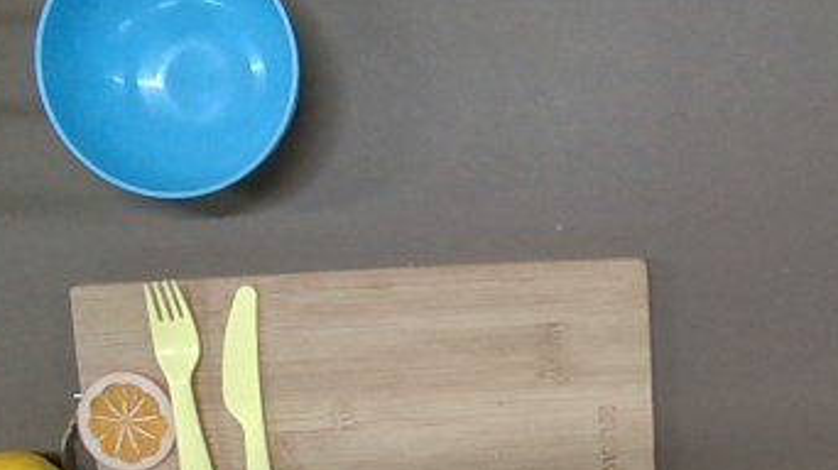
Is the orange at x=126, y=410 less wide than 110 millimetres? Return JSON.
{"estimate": true}

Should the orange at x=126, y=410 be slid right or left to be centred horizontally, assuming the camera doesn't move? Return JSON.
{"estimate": "right"}

